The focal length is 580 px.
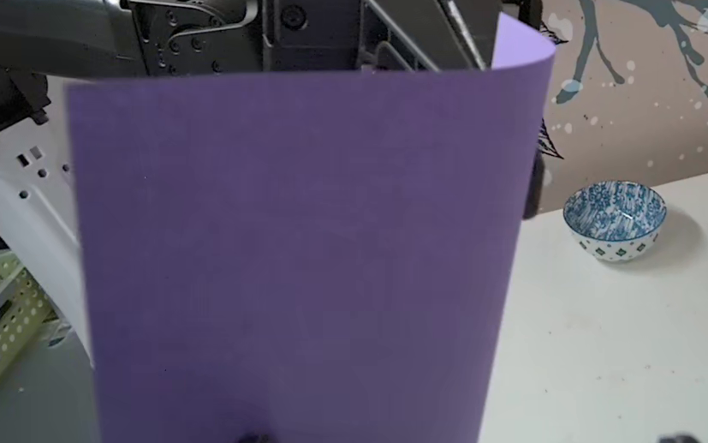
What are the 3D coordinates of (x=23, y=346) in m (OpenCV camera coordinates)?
(-0.403, 0.137, 0.848)

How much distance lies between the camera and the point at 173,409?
0.315 ft

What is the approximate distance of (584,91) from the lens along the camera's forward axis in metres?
0.76

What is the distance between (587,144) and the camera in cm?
79.7

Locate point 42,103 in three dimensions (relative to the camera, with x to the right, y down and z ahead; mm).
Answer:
(-223, -85, 467)

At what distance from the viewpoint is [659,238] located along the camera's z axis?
26.05 inches

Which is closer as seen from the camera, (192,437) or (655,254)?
(192,437)

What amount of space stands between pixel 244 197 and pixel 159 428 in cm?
4.0

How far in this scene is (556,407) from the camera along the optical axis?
0.54 m

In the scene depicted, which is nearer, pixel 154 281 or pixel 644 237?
pixel 154 281

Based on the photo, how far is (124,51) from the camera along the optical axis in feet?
1.04

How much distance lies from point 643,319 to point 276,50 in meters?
0.53

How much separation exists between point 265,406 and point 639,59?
2.588 ft

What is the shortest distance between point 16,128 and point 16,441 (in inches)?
15.70

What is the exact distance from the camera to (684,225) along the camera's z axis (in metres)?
0.67

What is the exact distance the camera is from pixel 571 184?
83.1 cm

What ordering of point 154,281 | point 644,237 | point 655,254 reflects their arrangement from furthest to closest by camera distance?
point 655,254
point 644,237
point 154,281
